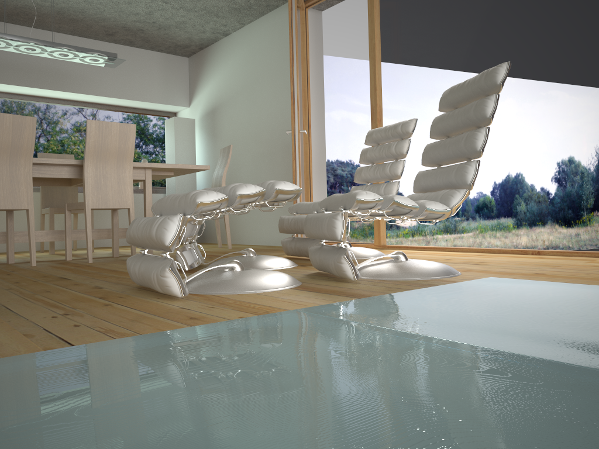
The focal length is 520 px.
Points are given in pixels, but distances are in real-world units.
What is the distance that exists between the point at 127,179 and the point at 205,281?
215 centimetres

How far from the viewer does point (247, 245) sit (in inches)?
224

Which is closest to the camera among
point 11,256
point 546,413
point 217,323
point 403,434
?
point 403,434

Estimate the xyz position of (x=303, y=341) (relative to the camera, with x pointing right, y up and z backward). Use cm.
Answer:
(1, -30, -117)

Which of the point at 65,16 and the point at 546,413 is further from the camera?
the point at 65,16

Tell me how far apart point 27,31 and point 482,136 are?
531 centimetres

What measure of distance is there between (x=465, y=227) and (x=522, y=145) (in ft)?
2.32

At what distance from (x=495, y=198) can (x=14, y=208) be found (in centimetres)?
328

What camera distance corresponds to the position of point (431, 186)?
2605 millimetres

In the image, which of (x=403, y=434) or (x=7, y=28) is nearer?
(x=403, y=434)

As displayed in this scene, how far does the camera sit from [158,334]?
1274 millimetres

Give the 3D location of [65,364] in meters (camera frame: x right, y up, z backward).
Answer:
(-0.46, -0.31, -1.02)

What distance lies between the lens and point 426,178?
2642mm

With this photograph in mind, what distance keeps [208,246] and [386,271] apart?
3.62 m

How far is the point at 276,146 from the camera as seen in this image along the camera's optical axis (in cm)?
536

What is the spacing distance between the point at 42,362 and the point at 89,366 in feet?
0.39

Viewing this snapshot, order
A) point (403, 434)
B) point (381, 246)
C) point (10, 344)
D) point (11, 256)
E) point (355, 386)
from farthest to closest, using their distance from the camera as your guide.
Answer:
point (381, 246) > point (11, 256) > point (10, 344) > point (355, 386) > point (403, 434)

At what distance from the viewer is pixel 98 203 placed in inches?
148

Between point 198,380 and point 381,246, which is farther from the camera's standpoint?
point 381,246

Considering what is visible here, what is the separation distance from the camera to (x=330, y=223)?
2.19 m

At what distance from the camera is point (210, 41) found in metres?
6.26

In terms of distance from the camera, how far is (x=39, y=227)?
5681mm

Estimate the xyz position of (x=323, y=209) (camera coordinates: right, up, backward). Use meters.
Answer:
(0.12, 0.00, -2.55)
